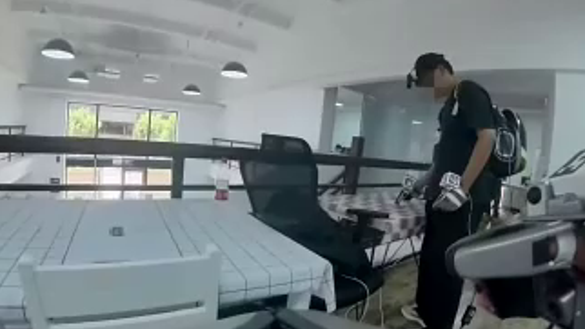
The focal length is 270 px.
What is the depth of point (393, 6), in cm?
342.7
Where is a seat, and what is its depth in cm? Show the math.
Location: (284, 189)
Edge pixels: (270, 162), (380, 285)
Size in pixels = √((380 - 270)² + (285 - 162)²) = 165 px
True size ≈ 86.8 cm
Distance = focal length · true size / size in pixels = 270 · 86.8 / 165 = 142.0 cm
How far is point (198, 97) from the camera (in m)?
5.985
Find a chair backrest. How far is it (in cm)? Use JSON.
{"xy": [102, 302], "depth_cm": 44.4}
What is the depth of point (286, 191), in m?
1.541
